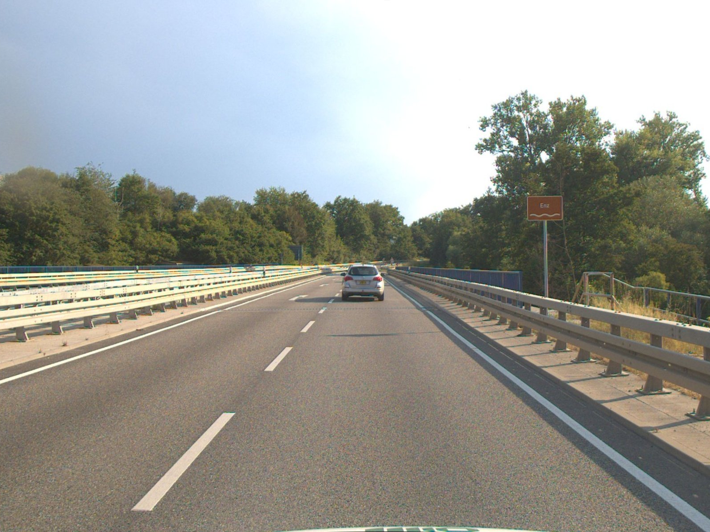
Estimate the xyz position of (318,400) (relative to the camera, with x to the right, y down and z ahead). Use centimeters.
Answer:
(-40, 143, 805)

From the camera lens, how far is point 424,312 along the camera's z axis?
22.5 meters

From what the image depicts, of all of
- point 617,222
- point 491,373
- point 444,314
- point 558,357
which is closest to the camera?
point 491,373

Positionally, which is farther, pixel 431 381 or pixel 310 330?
pixel 310 330

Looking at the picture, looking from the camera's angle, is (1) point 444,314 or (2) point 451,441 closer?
(2) point 451,441

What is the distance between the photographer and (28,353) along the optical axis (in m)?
11.3

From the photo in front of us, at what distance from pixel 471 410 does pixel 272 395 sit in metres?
2.27

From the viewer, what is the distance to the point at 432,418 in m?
7.08

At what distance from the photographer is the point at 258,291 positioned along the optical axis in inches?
1450

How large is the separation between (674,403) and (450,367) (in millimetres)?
3833

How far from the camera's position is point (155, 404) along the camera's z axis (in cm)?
773

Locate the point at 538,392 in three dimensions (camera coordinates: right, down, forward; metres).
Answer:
(2.20, 1.45, 8.55)

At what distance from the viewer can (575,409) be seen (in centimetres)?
752

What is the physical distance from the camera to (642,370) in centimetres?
938

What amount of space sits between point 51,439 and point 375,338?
932 centimetres

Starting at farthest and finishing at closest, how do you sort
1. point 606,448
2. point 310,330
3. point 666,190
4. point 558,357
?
1. point 666,190
2. point 310,330
3. point 558,357
4. point 606,448

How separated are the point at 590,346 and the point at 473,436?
159 inches

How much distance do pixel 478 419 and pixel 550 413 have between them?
0.81 m

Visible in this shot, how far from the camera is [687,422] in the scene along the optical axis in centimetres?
654

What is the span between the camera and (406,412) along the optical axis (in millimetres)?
7334

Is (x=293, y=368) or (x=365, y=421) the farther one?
(x=293, y=368)

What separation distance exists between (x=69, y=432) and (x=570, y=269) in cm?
5443

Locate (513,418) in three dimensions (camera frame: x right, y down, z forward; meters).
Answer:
(1.57, 1.44, 7.06)
